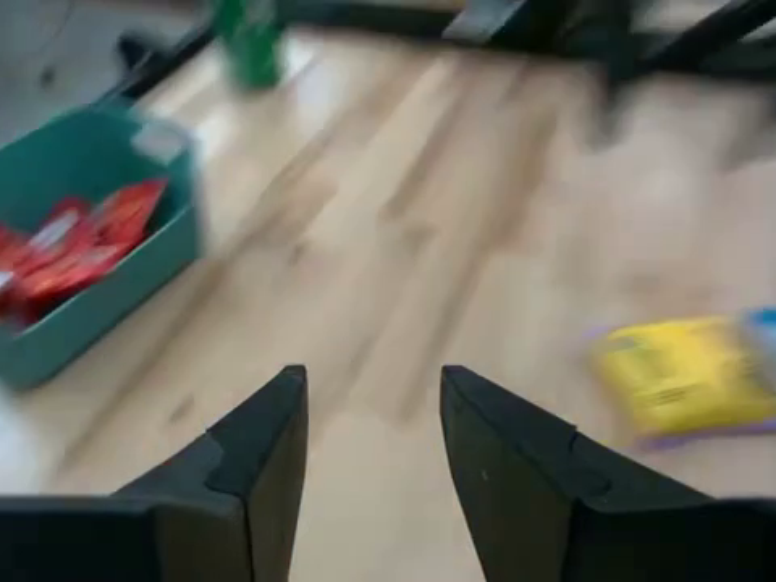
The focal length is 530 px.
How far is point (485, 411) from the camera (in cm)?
8.3
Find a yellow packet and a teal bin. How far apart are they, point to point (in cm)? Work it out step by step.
Yellow packet: at (676, 366), depth ≈ 27.1 cm
Teal bin: at (76, 159), depth ≈ 41.2 cm
Offset across the image ≈ 40.7 cm
Depth offset = 41.2 - 27.1 = 14.1 cm
Straight-line distance = √(offset across the image² + depth offset²) = √(40.7² + 14.1²) = 43.1 cm
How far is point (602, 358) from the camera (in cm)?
30.4
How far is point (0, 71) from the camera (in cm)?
263.9
